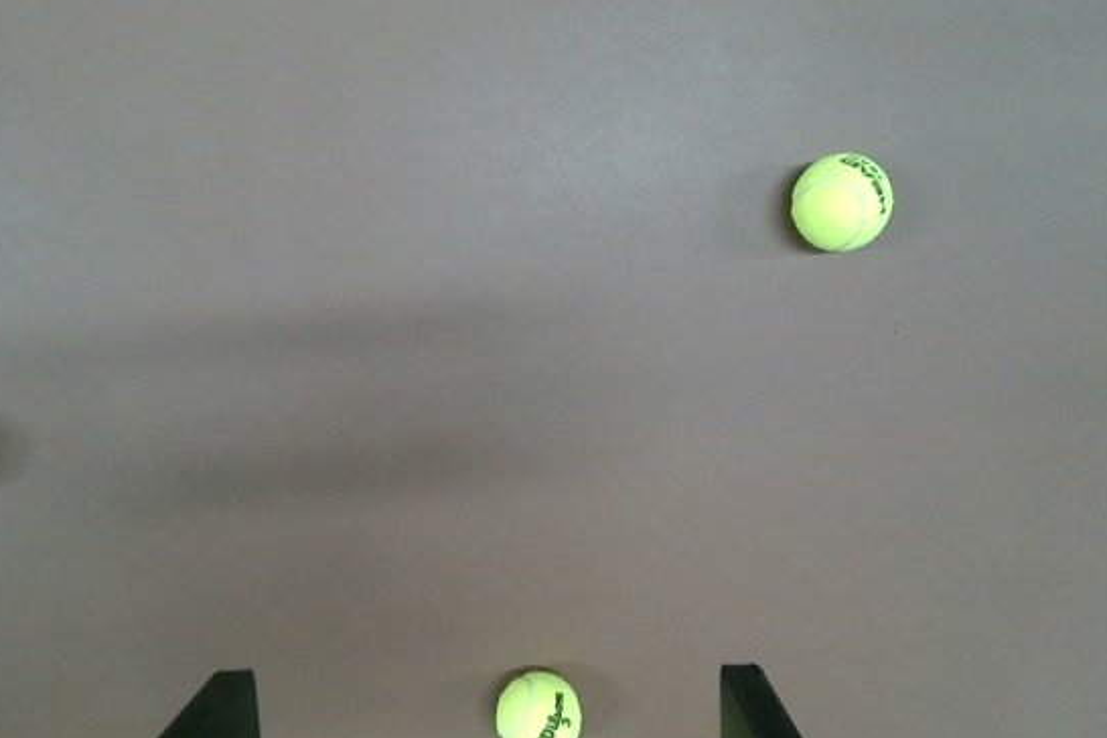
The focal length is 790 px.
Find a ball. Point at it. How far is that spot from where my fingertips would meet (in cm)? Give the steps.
Where the fingertips would meet: at (490, 678), depth: about 16.4 cm
Ball: at (842, 207), depth: about 52.5 cm
Ahead = object depth - fingertip depth = 52.5 - 16.4 = 36.1 cm
Right of the fingertips: about 21.2 cm
Down from the fingertips: about -18.4 cm
Distance = sqrt(ahead^2 + right^2 + down^2) = sqrt(36.1^2 + 21.2^2 + (-18.4)^2) = 45.7 cm
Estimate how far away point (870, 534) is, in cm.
64.0
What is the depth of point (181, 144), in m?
0.552
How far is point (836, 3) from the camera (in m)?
0.548
